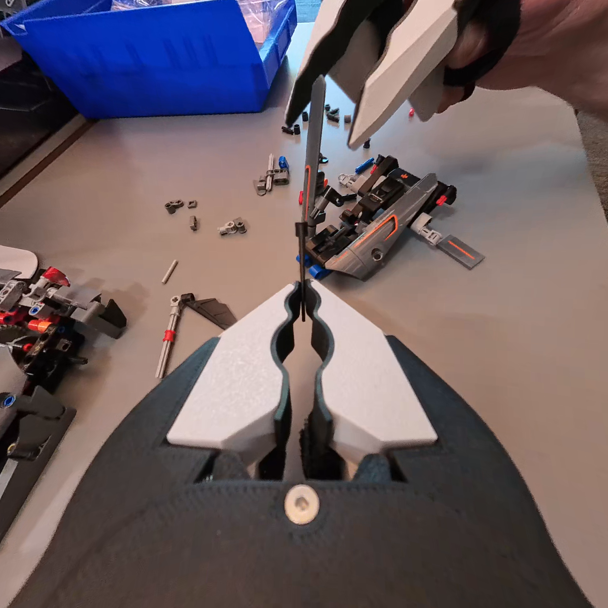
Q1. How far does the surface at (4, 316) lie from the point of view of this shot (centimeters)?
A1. It's about 19.8 centimeters away.

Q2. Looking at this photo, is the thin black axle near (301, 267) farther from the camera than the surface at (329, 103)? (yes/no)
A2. no

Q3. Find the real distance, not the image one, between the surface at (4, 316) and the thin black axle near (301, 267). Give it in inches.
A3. That's roughly 8.6 inches.

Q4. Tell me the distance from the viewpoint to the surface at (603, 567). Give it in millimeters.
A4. Roughly 120 millimeters.

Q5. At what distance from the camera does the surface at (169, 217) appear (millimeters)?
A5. It's roughly 277 millimeters from the lens.

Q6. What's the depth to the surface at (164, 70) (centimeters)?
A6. It's roughly 33.3 centimeters from the lens.

